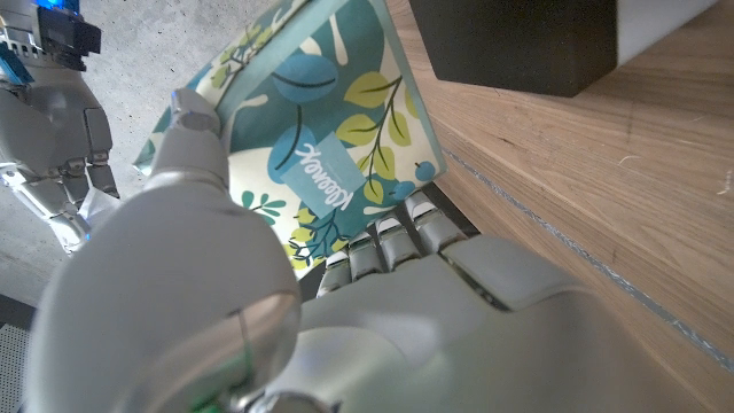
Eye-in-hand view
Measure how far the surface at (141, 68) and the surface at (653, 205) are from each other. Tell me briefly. That's roughly 1098 millimetres.
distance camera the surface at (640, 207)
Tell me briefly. I'd estimate 240 millimetres.
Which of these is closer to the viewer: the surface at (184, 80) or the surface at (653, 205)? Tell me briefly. The surface at (653, 205) sits closer.
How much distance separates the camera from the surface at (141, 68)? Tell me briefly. Maybe 742 millimetres.
